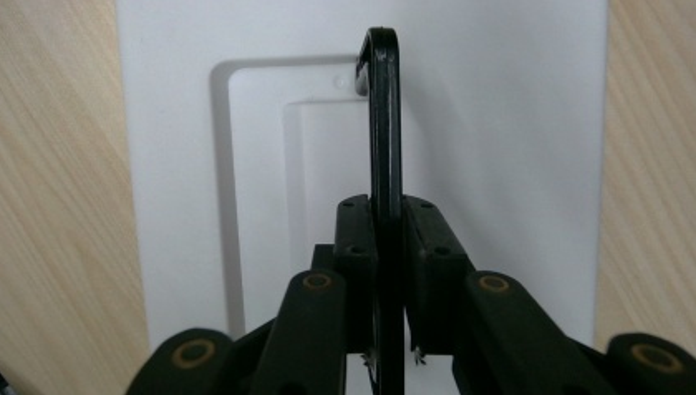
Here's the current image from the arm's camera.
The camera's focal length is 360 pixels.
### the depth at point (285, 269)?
about 16.3 centimetres

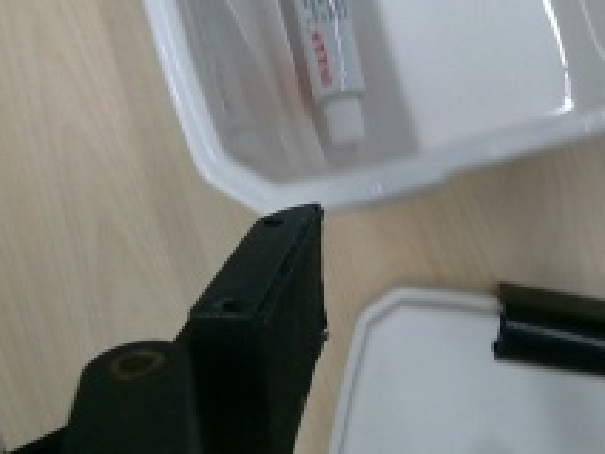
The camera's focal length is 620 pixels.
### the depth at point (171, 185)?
about 27.4 centimetres

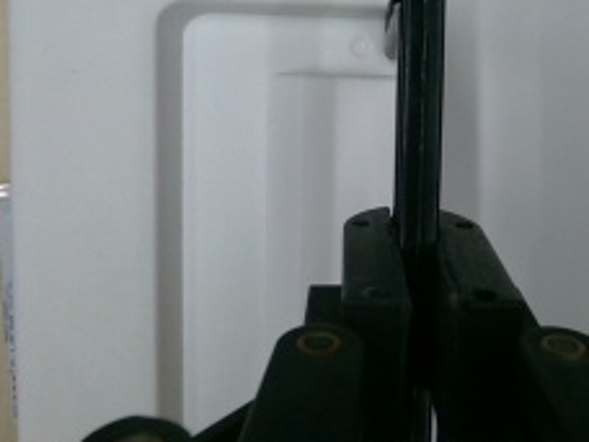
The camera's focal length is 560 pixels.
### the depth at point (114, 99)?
about 16.2 centimetres

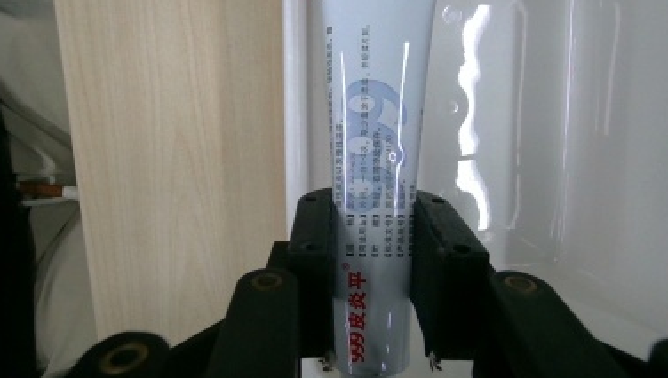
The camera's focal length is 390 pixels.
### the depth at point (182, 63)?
about 24.1 centimetres

